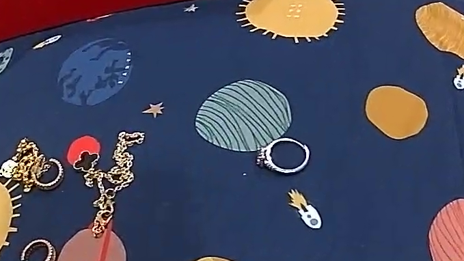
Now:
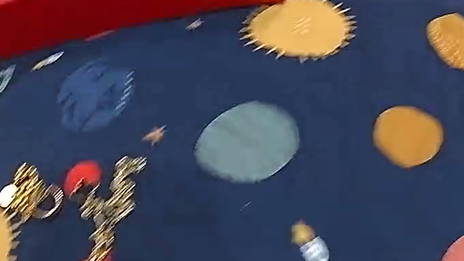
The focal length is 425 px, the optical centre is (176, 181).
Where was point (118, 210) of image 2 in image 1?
[119, 180]
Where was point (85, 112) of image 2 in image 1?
[85, 89]
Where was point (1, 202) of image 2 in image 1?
[2, 175]
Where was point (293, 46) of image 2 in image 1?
[286, 28]
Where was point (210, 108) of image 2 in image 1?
[207, 85]
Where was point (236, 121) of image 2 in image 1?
[232, 97]
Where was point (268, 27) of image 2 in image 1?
[262, 11]
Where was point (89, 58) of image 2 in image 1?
[88, 39]
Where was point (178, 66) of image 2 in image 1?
[175, 47]
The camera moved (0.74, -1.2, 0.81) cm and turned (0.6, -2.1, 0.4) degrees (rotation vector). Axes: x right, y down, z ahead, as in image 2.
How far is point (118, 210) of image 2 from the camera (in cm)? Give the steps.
In image 1: (119, 180)
Lens distortion: small
With the camera's turn undone = (119, 180) rotated by (-0.6, 2.1, -0.4) degrees = (135, 185)
Shift in y = 185 - 210 = -25 px
Pixels from centre = 185 - 181 = 4 px
Depth = (focal length × move down - pixels from centre × move ahead) / shift = (425 × (-1.2) - 4 × 0.81) / (-25) = (-510 - 3.24) / (-25) = -513.24 / (-25) = 20.5 cm
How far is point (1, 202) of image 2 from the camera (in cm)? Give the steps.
In image 1: (2, 175)
Lens distortion: too large to triangulate
Depth ≈ 22.5 cm
